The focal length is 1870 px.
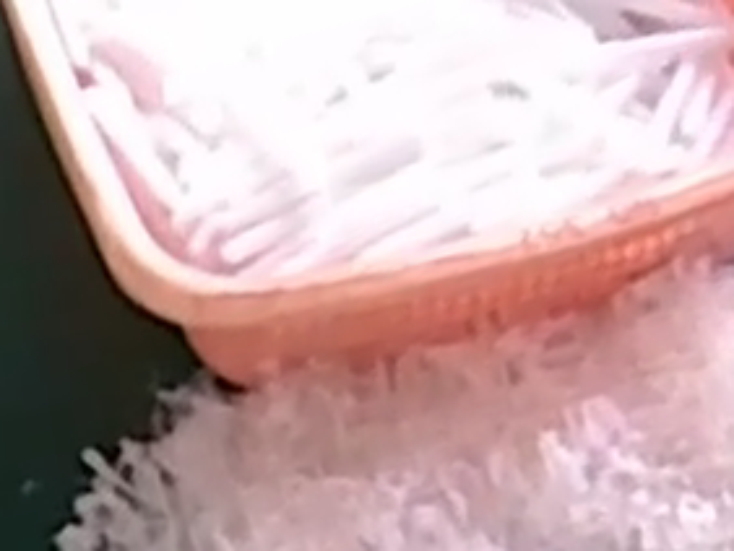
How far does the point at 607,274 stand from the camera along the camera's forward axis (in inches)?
19.90

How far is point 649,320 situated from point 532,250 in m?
0.05

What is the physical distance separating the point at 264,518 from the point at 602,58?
0.568 ft

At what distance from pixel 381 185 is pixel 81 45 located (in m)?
0.12

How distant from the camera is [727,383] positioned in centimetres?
47.8

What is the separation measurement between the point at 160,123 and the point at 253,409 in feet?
0.29

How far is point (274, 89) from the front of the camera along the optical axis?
1.749 ft

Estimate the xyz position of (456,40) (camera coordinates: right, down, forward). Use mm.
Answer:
(26, -68, 539)

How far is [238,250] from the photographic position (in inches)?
19.36

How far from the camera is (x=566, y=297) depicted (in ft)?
1.65

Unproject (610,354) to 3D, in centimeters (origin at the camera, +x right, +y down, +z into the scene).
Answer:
(6.3, 2.1, 49.4)

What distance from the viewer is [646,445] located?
47.0 cm

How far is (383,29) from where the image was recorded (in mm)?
550

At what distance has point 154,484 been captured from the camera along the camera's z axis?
0.49 m

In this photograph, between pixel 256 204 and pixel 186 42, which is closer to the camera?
pixel 256 204

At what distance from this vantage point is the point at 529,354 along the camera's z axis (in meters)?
0.49

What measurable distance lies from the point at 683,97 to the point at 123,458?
0.609 ft

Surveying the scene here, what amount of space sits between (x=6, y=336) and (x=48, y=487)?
60mm

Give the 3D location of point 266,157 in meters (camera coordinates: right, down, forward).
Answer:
(-0.028, -0.033, 0.512)
